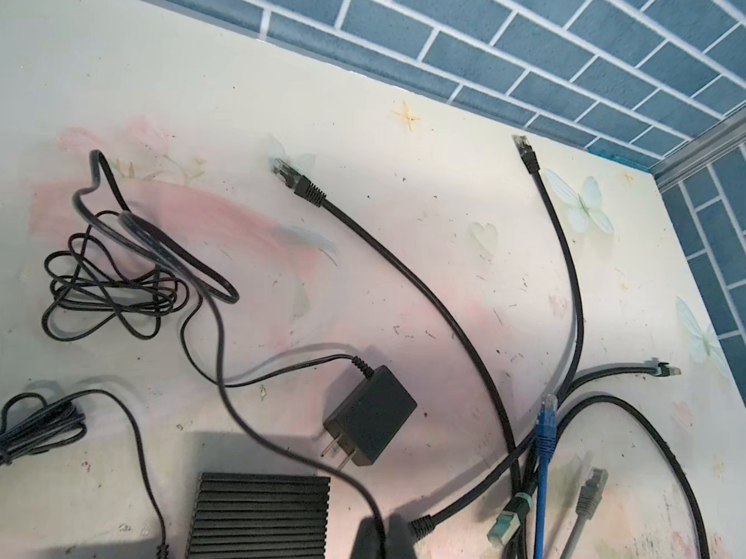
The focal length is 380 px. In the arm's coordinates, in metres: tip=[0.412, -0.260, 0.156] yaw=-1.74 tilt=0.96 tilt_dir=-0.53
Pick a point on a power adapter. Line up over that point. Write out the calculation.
Power adapter: pixel (365, 422)
Spot straight below the gripper: (269, 513)
Error right in the image ≈ 0.053 m
Error up in the image ≈ 0.045 m
Image right, in the arm's axes = (cos(yaw), sin(yaw)) = (cos(-1.74), sin(-1.74)) = (-0.168, -0.986)
Image up, in the arm's axes = (-sin(yaw), cos(yaw)) = (0.986, -0.168)
Move = error right × image right + error up × image up = 0.053 × (-0.168, -0.986) + 0.045 × (0.986, -0.168) = (0.035, -0.060) m
New position = tip + move = (0.412, -0.260) + (0.035, -0.060) = (0.447, -0.320) m
Distance to move = √(0.035² + (-0.060)²) = 0.069 m
Lined up before the move (within 0.02 m)? 0.069 ≥ 0.02, so no
